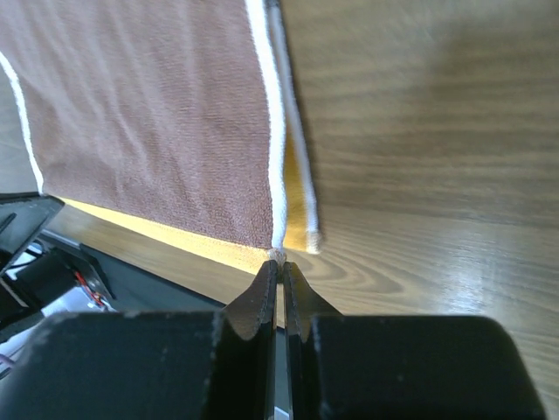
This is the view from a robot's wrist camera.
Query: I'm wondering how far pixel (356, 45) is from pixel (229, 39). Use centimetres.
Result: 7 cm.
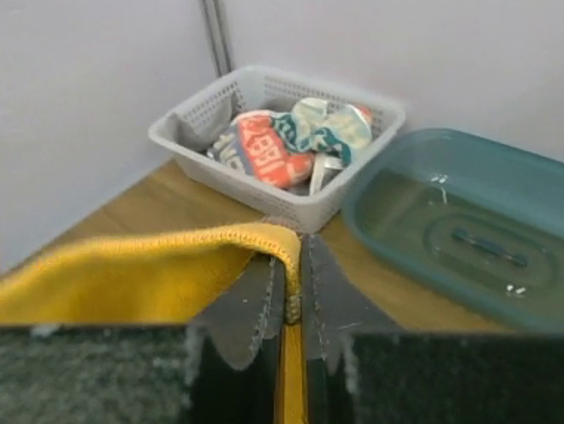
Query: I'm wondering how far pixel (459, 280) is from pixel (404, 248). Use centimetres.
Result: 9 cm.
